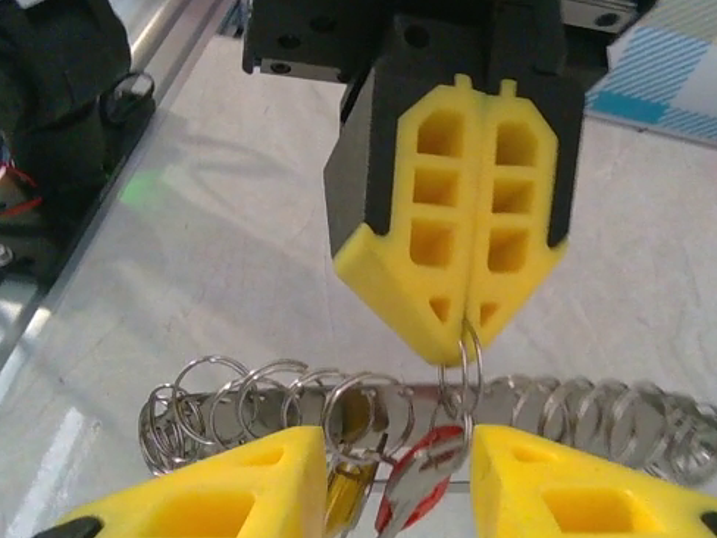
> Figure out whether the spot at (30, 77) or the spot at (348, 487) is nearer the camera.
The spot at (348, 487)
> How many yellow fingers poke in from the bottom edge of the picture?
Two
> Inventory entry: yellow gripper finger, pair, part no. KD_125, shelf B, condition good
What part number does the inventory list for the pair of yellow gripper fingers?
KD_125
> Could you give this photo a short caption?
Yellow robot grippers at a coiled wire
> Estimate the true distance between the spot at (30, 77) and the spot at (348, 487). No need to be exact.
~0.31m
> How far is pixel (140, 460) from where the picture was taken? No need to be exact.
~0.33m
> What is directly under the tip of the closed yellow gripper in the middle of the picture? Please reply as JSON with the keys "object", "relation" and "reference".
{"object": "coiled metal wire", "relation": "under", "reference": "tip of the closed yellow gripper"}
